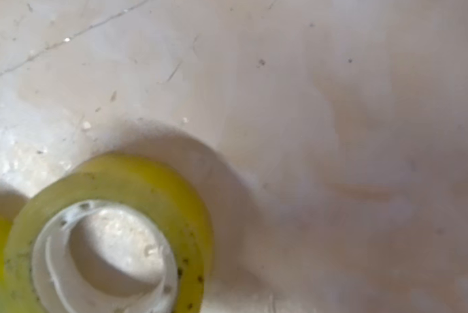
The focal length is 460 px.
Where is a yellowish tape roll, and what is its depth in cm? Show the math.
Pixel: (126, 187)
Edge pixels: (6, 246), (209, 272)
Span in pixels = sqrt((209 - 6)**2 + (272 - 246)**2) = 205 px
Actual span ~ 4.9 cm
Distance = focal length * actual span / span in pixels = 460 * 4.9 / 205 = 11.0 cm
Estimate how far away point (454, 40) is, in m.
0.112
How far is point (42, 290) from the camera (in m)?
0.112
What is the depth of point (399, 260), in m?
0.119
